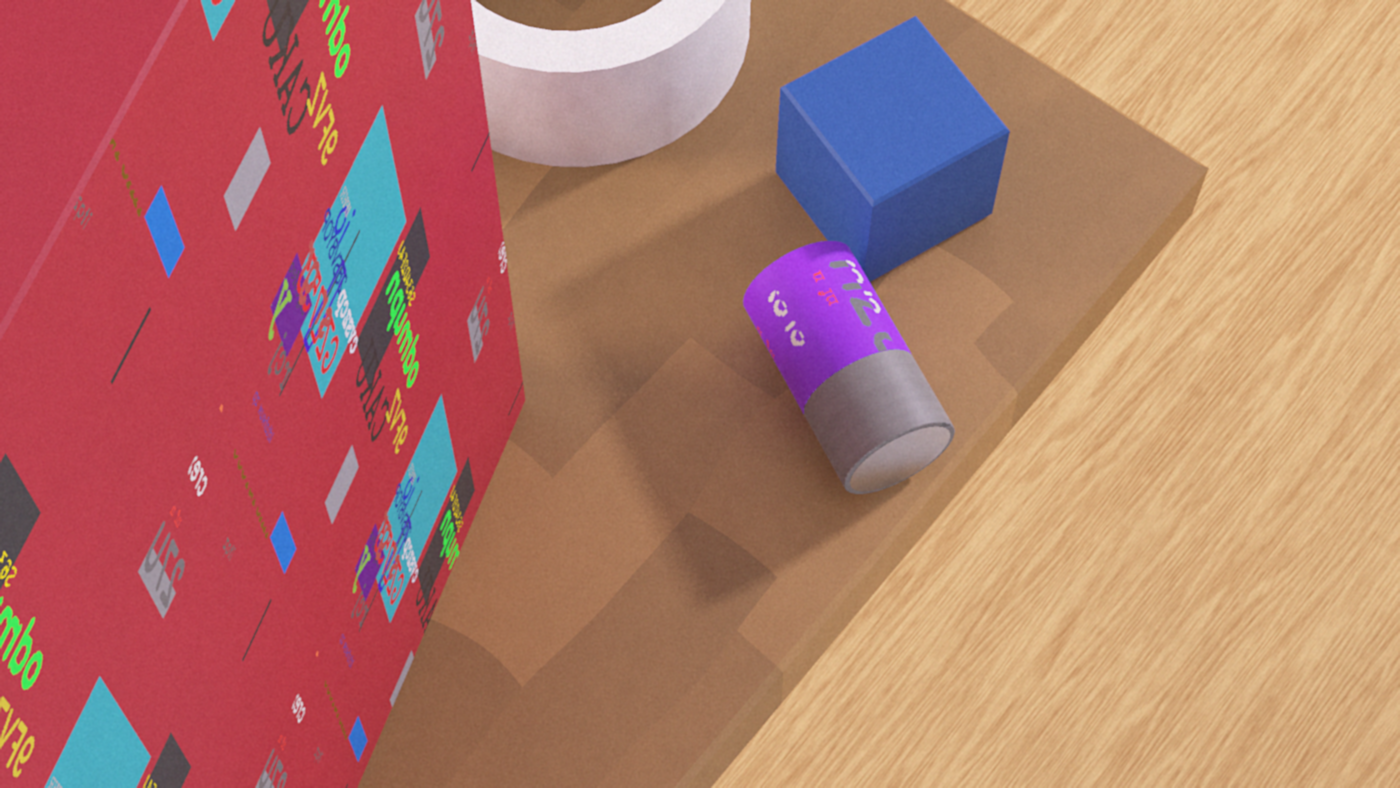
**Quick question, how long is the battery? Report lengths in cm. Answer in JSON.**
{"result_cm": 6.8}

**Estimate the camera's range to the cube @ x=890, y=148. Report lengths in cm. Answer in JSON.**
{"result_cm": 64.4}

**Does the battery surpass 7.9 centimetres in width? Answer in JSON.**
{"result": false}

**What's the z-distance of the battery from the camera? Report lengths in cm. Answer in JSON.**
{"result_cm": 62.8}

